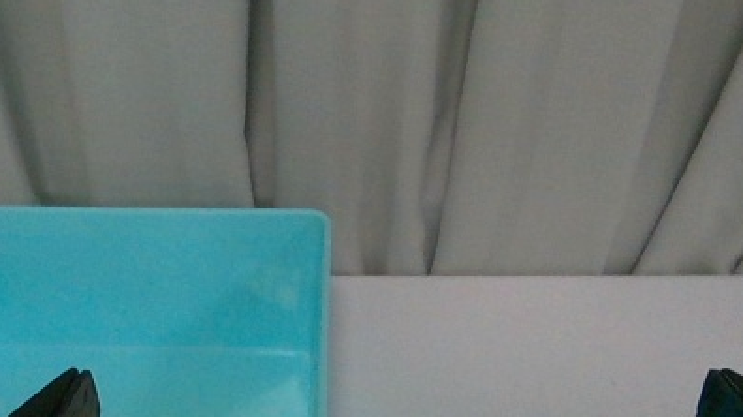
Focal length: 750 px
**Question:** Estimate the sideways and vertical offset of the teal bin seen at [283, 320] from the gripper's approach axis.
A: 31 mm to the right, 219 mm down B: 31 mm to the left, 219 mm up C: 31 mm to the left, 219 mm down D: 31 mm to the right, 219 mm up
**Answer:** C: 31 mm to the left, 219 mm down

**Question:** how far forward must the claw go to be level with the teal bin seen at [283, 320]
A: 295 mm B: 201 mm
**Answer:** A: 295 mm

